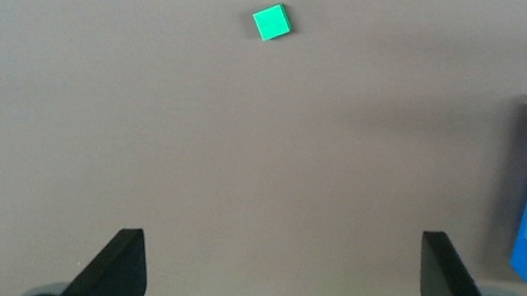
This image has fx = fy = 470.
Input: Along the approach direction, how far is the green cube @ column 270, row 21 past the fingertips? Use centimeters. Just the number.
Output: 41.9
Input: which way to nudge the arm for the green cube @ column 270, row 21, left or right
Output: left
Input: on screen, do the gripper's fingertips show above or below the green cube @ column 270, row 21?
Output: below
